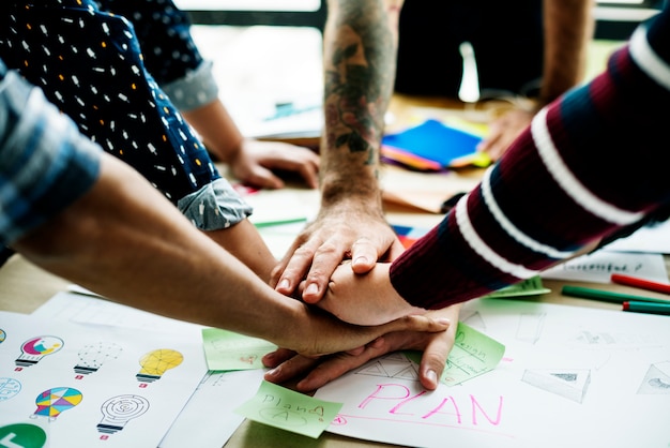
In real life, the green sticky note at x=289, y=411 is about 83mm long.
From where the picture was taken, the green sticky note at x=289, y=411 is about 821mm away.
